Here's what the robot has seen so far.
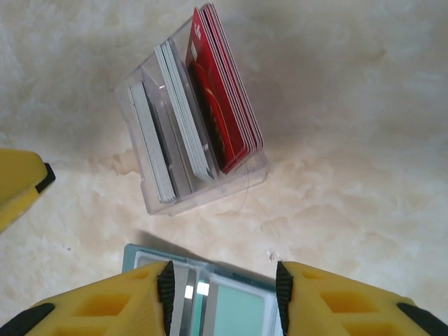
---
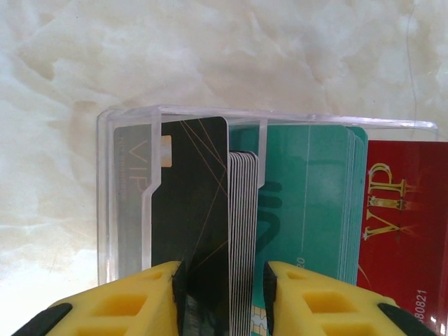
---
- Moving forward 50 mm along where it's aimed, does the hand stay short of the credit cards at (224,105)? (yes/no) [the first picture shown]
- Yes.
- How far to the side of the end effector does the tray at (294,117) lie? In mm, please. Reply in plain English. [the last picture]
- It's 38 mm to the right.
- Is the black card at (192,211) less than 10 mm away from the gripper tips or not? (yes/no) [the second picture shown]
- No.
